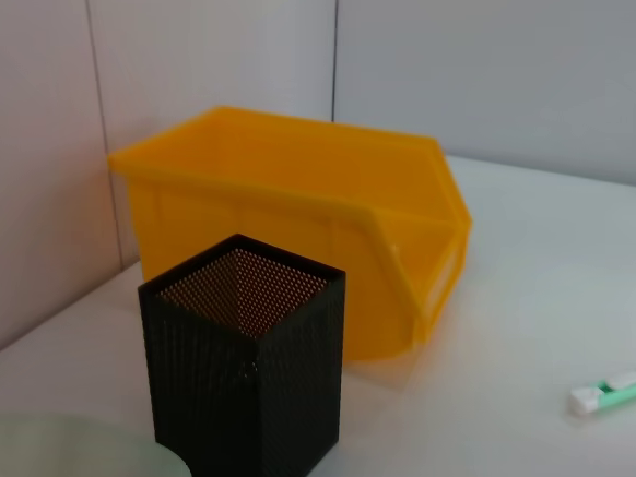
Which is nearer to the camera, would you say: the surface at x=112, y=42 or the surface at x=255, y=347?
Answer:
the surface at x=255, y=347
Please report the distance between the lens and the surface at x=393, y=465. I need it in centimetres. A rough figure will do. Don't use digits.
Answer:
thirty-six centimetres
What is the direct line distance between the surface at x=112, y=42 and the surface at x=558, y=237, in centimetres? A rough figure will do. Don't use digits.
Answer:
forty-one centimetres
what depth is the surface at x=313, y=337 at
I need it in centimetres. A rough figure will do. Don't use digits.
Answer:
thirty-one centimetres
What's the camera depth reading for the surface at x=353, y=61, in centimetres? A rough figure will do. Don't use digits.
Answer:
eighty-two centimetres
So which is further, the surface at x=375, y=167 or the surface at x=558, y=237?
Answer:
the surface at x=558, y=237
